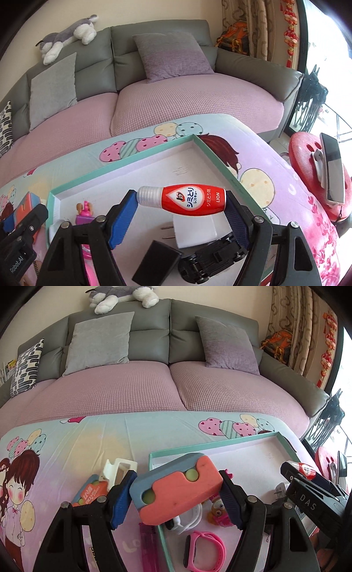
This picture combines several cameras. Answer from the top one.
**How far is pixel <273, 196> beyond the bottle seen at <187, 199> as seen from the camera, in mm? Roughly is fine.**
Approximately 58 mm.

**How far is pixel <81, 134> beyond pixel <142, 132> as seen from the camera, in mm? Roughly is fine.**
Approximately 48 mm.

**How far is pixel <221, 184> beyond pixel <168, 258> as seen from the camera, in mm? Roughly is fine.**
Approximately 97 mm.

**depth of pixel <104, 190>
Give it in mm. Roughly is fine.**
Its depth is about 193 mm.

**Using depth, how far is pixel <104, 190> from the bottle seen at <187, 199>, in mm? Roughly is fine.**
~159 mm

**Find the depth of pixel <69, 99>. Give it in mm. Roughly is fine.**
Close to 524 mm.

**I need the actual distance from pixel <142, 132> to pixel <273, 196>, not the on-screen one. Give it in mm. Roughly is fine.**
I'd say 288 mm.

**Please give distance of pixel <221, 184> from pixel <168, 258>. Give it in mm. Roughly is fine.**
About 132 mm apart.

